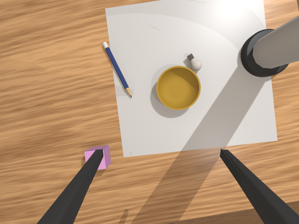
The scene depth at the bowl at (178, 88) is 36.4 centimeters.
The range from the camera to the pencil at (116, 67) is 36.4 centimeters.
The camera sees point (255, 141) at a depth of 36.5 centimeters.
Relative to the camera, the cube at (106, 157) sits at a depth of 35.1 centimeters.
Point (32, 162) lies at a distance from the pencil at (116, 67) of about 27.6 centimeters.
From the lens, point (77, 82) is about 37.7 centimeters away.
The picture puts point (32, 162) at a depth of 38.6 centimeters.
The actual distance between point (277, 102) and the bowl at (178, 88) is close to 20.3 centimeters.
